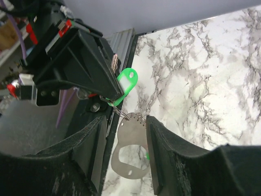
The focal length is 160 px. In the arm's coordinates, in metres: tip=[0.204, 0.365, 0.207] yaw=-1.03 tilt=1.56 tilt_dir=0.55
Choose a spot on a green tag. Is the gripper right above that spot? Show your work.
Green tag: at (127, 82)
Where the gripper would land: (168, 172)
Gap right in the image ≈ 0.006 m, ignoring height (the point only appears left of the landing spot because of the viewpoint)
Gap up in the image ≈ 0.037 m
Image right, in the arm's axes = (cos(yaw), sin(yaw)) = (cos(-1.03), sin(-1.03)) = (0.515, -0.857)
Image up, in the arm's axes = (-sin(yaw), cos(yaw)) = (0.857, 0.515)
Move = gap right × image right + gap up × image up = 0.006 × (0.515, -0.857) + 0.037 × (0.857, 0.515) = (0.035, 0.014) m
Target = tip + move = (0.204, 0.365) + (0.035, 0.014) = (0.239, 0.379) m
Distance to move = √(0.035² + 0.014²) = 0.038 m
Lined up (within 0.02 m)? 0.038 ≥ 0.02, so no
